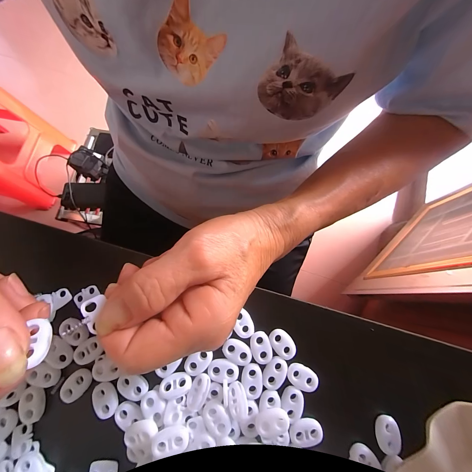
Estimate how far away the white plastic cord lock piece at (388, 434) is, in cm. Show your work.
Endpoints: (384, 414), (392, 455)
Actual size ≈ 2.9 cm
Size in pixels = √((392 − 384)² + (455 − 414)²) = 42 px
Focal length ≈ 220 px
Depth = focal length × actual size / size in pixels = 220 × 2.9 / 42 = 15.2 cm
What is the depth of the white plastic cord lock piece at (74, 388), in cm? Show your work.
Endpoints: (89, 370), (62, 401)
Actual size ≈ 3.0 cm
Size in pixels = √((89 − 62)² + (401 − 370)²) = 41 px
Depth = focal length × actual size / size in pixels = 220 × 3.0 / 41 = 16.1 cm
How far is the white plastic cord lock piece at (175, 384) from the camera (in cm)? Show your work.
Endpoints: (159, 386), (191, 386)
Actual size ≈ 2.3 cm
Size in pixels = 191 − 159 = 32 px
Depth = focal length × actual size / size in pixels = 220 × 2.3 / 32 = 15.8 cm
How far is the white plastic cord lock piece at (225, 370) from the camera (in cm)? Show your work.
Endpoints: (207, 370), (239, 370)
Actual size ≈ 2.3 cm
Size in pixels = 239 − 207 = 32 px
Depth = focal length × actual size / size in pixels = 220 × 2.3 / 32 = 15.8 cm
